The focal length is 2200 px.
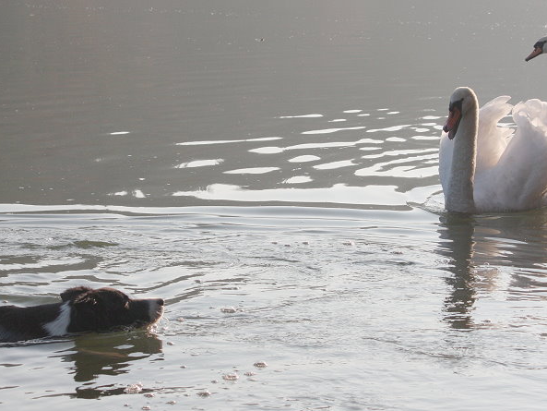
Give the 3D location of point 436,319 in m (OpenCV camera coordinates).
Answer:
(1.02, 0.71, 13.75)

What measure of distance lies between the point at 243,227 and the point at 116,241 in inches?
57.4

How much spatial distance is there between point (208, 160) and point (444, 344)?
39.3 ft

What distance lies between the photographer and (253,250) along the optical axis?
1666 cm

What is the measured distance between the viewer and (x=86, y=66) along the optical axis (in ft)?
128

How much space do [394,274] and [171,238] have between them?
92.3 inches

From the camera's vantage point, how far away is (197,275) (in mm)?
15312

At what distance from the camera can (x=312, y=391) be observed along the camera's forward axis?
36.9 ft

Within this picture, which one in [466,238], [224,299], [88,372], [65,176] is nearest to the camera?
[88,372]

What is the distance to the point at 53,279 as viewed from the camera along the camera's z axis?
1521 centimetres

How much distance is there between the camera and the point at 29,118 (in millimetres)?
29556

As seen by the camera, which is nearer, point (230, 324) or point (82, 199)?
point (230, 324)

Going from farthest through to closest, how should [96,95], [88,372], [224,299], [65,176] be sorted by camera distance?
1. [96,95]
2. [65,176]
3. [224,299]
4. [88,372]

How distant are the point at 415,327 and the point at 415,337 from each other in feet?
1.16

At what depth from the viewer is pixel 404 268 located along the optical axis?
16.0 m

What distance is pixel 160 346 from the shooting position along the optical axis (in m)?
12.7

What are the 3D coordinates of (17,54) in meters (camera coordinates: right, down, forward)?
(-4.81, -2.82, 41.37)

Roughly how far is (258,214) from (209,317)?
19.0 feet

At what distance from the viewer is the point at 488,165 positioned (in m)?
21.1

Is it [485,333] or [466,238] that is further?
[466,238]

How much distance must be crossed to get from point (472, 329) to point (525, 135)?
6.59 meters

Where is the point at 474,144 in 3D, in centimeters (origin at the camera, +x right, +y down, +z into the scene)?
(187, -57, 2047)
